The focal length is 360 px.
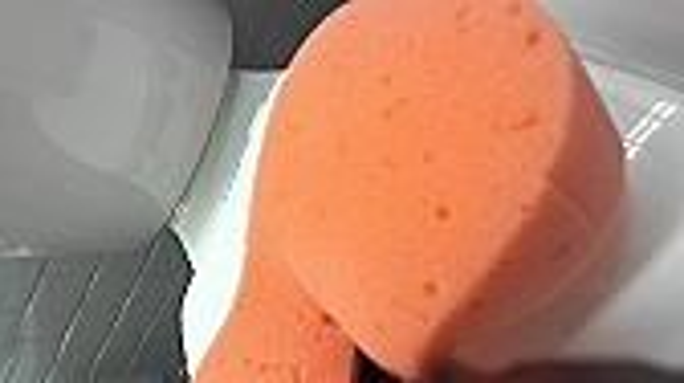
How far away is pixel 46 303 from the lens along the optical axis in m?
0.63

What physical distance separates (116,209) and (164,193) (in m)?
0.05

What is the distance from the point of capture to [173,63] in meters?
0.37

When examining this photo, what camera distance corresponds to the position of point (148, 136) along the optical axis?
37.9 centimetres

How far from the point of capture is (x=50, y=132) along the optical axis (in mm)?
331

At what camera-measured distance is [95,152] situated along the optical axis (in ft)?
1.18

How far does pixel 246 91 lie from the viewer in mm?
396

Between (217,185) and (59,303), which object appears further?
(59,303)

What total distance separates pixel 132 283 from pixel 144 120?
46.3cm

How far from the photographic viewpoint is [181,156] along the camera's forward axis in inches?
15.95

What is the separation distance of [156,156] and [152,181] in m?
0.03

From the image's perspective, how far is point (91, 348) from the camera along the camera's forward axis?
2.403ft

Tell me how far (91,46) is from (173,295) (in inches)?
23.12

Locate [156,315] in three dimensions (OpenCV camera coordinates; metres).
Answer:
(-0.388, 0.267, 0.782)

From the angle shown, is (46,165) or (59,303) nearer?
(46,165)

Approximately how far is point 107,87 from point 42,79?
0.05 metres

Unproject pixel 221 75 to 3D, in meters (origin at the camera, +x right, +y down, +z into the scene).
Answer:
(-0.125, -0.135, 0.401)

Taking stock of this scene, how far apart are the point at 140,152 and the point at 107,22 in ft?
0.42

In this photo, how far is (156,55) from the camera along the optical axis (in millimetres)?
362

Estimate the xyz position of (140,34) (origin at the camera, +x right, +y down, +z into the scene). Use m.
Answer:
(-0.190, -0.158, 0.349)

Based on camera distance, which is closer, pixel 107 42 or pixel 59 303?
pixel 107 42
